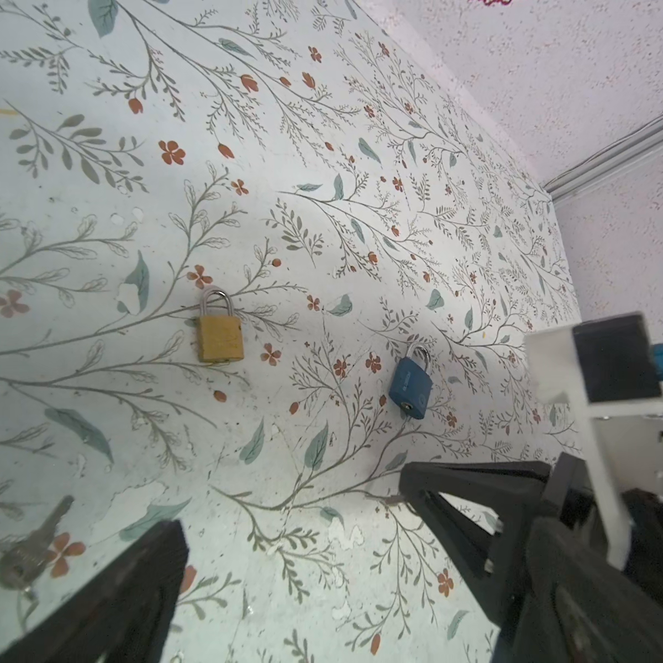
Suppose a laser rangefinder on the camera measures both. Which reflection returns sooner, the small silver key at (22, 562) or the small blue steel-shackled padlock at (412, 383)? -> The small silver key.
Rotating the image by a half turn, which half holds the small silver key at (22, 562), right or left? -> Right.
An arm moving in from the image's right side grabs the first object it reaches horizontally. Which is it, the small blue steel-shackled padlock at (412, 383) or the small silver key at (22, 562)? -> The small blue steel-shackled padlock.
For 'the gripper does not have the small blue steel-shackled padlock at (412, 383) on its ___ side' to be inaccurate in the camera view, which word goes in the blank, left or right? -> Right.
